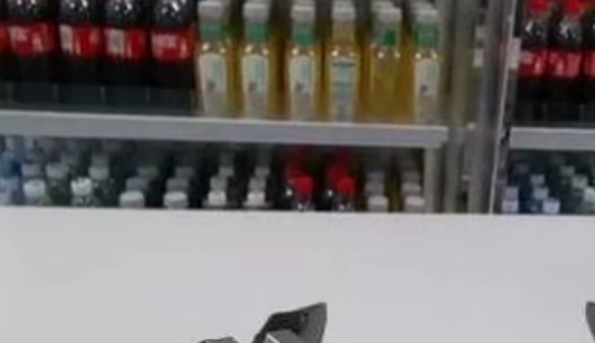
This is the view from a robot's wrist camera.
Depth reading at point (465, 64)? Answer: 1026 mm
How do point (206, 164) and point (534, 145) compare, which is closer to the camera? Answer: point (534, 145)
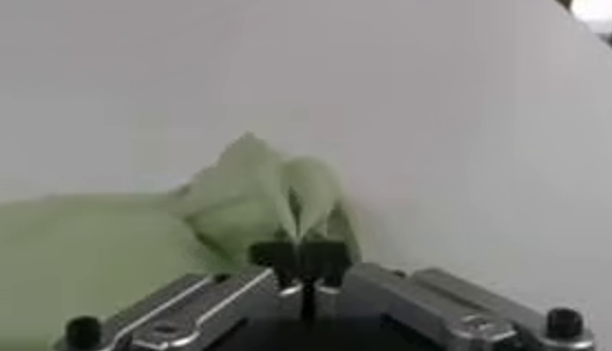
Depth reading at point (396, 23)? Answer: 498 mm
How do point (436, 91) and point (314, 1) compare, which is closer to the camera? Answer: point (436, 91)
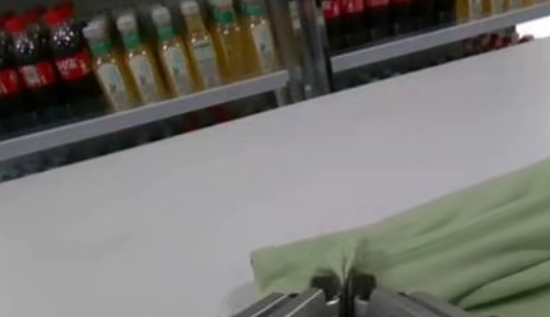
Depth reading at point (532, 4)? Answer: 1196 mm
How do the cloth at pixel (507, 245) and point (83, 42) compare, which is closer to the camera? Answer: the cloth at pixel (507, 245)
